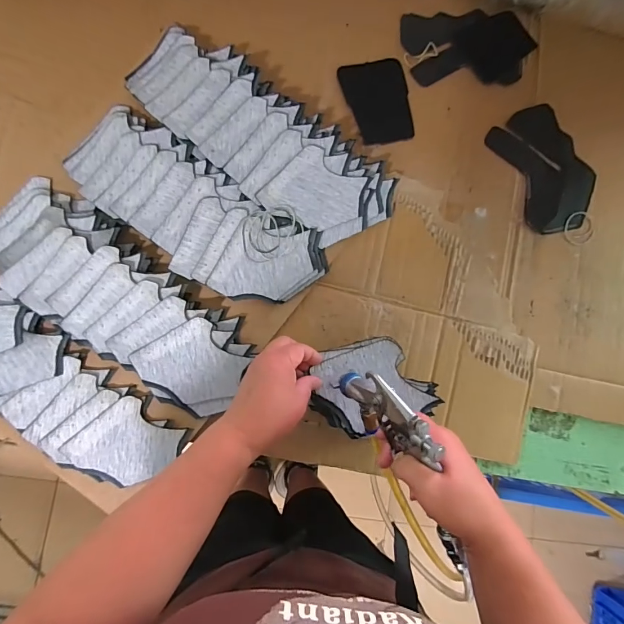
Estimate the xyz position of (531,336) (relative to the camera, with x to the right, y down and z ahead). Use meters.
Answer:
(0.317, 0.035, 0.549)

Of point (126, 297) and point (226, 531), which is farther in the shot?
point (226, 531)

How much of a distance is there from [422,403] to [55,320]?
1.491 feet

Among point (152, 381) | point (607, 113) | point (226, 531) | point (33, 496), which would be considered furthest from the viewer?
point (33, 496)

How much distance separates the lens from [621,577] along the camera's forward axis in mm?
1311

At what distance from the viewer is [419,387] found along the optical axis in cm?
44.7

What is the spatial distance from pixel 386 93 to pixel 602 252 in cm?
39.6

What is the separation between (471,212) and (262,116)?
31.9 cm

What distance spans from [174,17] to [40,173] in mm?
295

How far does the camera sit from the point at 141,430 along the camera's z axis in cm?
47.6

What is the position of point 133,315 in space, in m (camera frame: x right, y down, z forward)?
(-0.221, 0.005, 0.475)

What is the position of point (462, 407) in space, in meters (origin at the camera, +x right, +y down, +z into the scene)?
(0.209, 0.133, 0.529)

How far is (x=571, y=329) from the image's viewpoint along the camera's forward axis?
55.4 centimetres

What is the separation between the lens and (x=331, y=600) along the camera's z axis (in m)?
0.270

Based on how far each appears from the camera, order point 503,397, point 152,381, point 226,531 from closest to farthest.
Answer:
point 152,381 → point 503,397 → point 226,531

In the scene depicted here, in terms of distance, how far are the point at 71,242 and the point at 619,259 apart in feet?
2.502

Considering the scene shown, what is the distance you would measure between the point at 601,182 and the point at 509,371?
32.0cm

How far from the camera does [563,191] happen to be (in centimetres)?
56.6

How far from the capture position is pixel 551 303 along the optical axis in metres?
0.552

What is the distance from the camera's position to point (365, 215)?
518 millimetres

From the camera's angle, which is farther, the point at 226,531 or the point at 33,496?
the point at 33,496

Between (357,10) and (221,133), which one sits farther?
(357,10)

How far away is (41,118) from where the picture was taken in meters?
0.523
